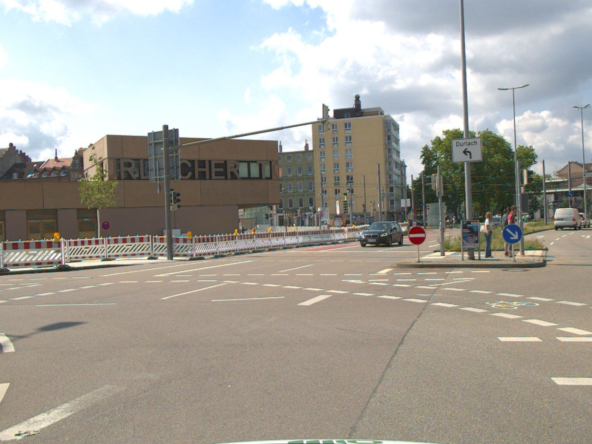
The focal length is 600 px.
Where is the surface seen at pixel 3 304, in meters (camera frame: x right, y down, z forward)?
(-5.86, 1.57, 12.05)

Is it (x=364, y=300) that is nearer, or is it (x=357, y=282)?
(x=364, y=300)

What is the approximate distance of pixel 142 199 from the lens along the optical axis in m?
41.2

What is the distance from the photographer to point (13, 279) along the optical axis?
18637 mm

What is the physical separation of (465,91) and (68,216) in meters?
28.3

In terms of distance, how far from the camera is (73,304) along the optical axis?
11703mm

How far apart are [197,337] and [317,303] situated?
3.62 m

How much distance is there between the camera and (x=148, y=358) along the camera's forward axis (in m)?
6.81

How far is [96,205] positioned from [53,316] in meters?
23.8

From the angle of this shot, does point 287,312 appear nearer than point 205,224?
Yes

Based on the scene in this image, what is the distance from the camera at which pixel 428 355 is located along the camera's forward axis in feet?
21.7

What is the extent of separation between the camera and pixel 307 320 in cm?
909

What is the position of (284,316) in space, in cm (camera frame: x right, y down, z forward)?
(-19, 145, 962)

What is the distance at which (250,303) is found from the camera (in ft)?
36.6

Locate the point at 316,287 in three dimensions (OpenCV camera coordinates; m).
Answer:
(0.47, 1.43, 13.69)

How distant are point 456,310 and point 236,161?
3605cm

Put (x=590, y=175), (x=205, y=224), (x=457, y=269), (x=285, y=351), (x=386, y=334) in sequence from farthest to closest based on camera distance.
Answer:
1. (x=590, y=175)
2. (x=205, y=224)
3. (x=457, y=269)
4. (x=386, y=334)
5. (x=285, y=351)

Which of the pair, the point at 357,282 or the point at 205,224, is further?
the point at 205,224

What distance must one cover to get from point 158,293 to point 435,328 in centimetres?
694

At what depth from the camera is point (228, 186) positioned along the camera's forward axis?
145 ft

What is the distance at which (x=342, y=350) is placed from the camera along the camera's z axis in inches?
275

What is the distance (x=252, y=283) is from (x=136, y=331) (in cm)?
662

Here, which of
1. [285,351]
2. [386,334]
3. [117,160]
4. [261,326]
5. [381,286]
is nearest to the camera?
[285,351]
